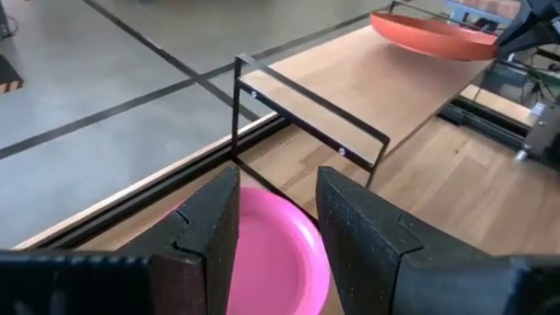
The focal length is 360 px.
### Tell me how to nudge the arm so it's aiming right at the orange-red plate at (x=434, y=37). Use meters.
right by 0.232 and up by 0.000

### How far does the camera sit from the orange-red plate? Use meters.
0.465

